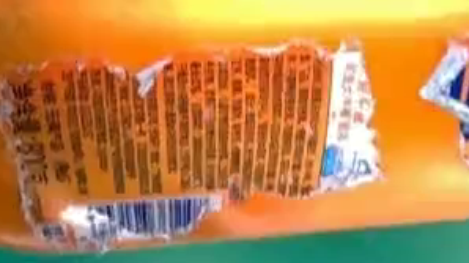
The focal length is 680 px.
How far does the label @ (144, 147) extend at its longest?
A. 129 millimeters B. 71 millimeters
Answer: B
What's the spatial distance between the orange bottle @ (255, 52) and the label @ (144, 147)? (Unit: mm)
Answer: 29 millimeters
